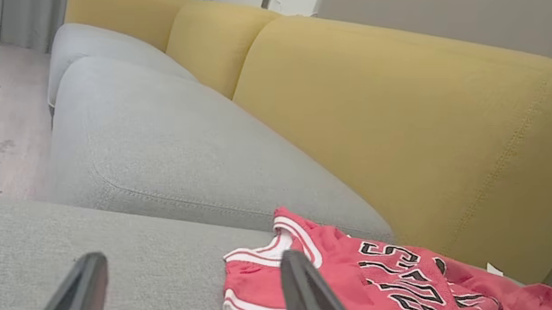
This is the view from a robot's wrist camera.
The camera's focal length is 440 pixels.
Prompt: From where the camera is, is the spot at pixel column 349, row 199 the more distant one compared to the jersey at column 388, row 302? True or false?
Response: True

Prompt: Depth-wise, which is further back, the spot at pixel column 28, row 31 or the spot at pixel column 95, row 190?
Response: The spot at pixel column 28, row 31 sits farther back.

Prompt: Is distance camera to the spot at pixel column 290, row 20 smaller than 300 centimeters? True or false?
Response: True

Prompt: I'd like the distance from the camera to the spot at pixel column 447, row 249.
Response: It's about 79.8 centimeters away.

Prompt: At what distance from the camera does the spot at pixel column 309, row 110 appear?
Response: That's 123.1 centimeters.

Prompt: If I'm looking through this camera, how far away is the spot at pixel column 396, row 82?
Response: Depth: 98.8 centimeters.

